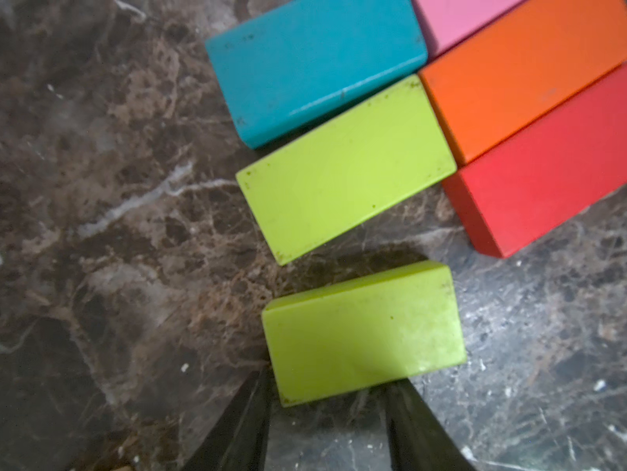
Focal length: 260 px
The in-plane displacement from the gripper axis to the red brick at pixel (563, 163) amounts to 7.1cm to the right and 7.1cm up.
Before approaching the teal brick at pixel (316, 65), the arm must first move 0.3cm to the left and 9.5cm up.
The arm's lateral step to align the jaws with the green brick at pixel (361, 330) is 1.1cm to the right.
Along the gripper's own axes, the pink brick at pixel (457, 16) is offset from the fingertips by 3.8cm to the right, 10.7cm up and 3.2cm forward.
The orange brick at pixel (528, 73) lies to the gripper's right.
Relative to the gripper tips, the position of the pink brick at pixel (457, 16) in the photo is higher.
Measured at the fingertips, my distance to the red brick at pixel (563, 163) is 10.1cm.
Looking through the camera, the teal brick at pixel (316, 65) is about 7.6cm away.
